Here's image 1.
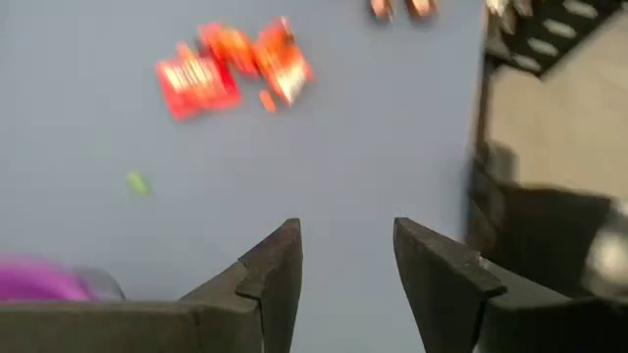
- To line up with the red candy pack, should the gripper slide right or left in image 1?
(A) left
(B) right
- A
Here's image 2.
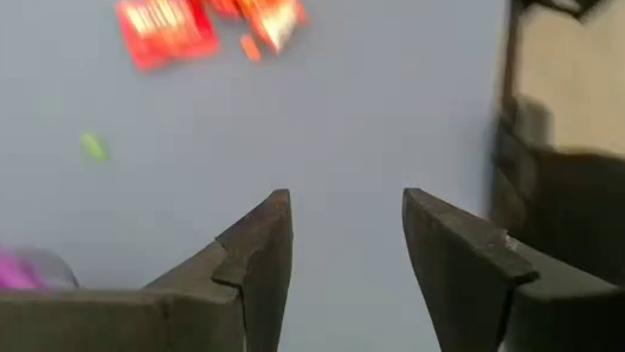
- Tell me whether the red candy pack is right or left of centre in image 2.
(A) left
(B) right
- A
